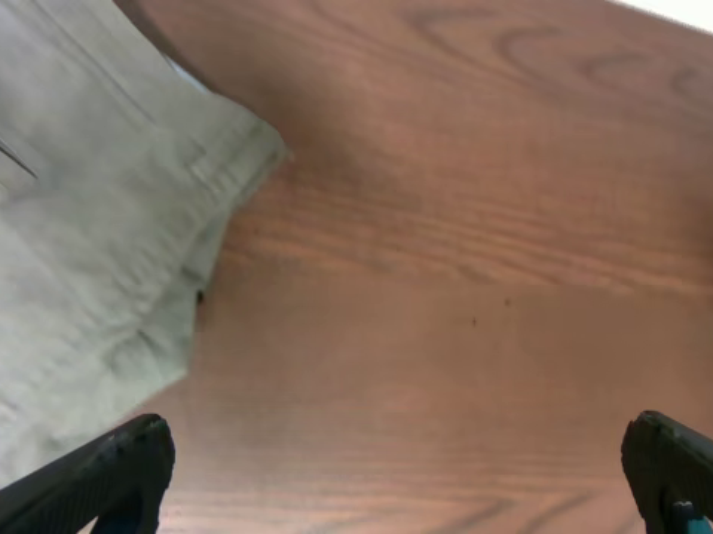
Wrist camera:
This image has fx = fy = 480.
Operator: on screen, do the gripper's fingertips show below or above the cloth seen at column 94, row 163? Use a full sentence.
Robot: In the camera image, the gripper's fingertips are below the cloth seen at column 94, row 163.
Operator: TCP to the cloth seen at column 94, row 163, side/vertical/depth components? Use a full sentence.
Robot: My fingers reach the cloth seen at column 94, row 163 once I move 14.6 cm left, 1.6 cm up and 15.6 cm forward.
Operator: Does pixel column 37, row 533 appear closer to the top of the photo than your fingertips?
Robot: No.
